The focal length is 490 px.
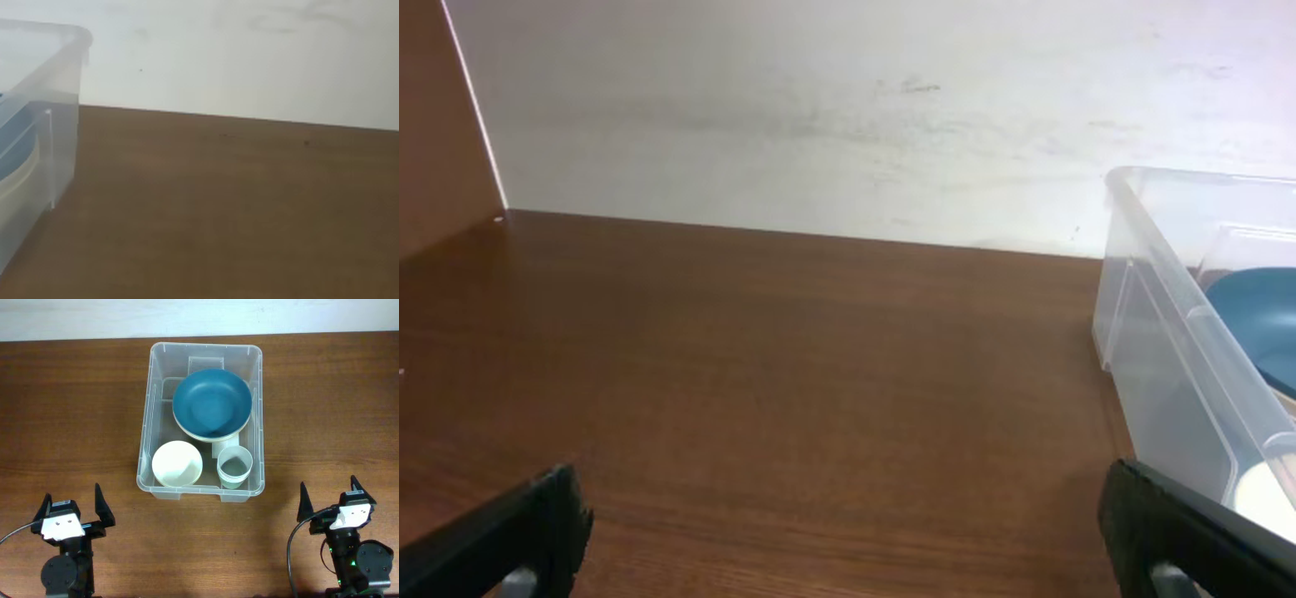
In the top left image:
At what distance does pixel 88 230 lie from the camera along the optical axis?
39.8cm

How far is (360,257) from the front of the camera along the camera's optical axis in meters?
0.398

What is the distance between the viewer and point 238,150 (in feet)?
1.795

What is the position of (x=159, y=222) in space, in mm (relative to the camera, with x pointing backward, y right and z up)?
(-416, -35, -63)

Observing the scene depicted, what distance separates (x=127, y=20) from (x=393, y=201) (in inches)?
13.83

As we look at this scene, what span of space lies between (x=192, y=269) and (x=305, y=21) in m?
0.338

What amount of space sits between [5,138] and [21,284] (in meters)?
0.109

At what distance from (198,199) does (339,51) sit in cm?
26.6

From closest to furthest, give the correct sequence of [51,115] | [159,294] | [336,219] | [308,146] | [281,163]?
[159,294] → [51,115] → [336,219] → [281,163] → [308,146]

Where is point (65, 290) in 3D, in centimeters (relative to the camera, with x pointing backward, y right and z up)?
(-33.4, -9.4, -9.9)

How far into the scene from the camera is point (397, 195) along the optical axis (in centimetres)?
49.2

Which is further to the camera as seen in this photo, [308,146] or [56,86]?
[308,146]

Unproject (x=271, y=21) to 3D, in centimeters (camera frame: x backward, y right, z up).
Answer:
(-57.4, 8.1, 14.6)

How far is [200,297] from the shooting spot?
0.341 metres

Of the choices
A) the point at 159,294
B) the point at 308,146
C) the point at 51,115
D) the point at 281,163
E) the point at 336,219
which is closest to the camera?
the point at 159,294

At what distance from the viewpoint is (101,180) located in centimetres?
46.8

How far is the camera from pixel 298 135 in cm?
59.7

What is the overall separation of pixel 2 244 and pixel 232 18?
14.47 inches

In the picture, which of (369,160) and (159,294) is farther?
(369,160)

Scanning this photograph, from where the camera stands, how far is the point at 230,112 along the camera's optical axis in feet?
2.062

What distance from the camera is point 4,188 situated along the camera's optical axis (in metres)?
0.312

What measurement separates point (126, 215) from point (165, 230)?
0.039 metres

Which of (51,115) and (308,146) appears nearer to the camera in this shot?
(51,115)
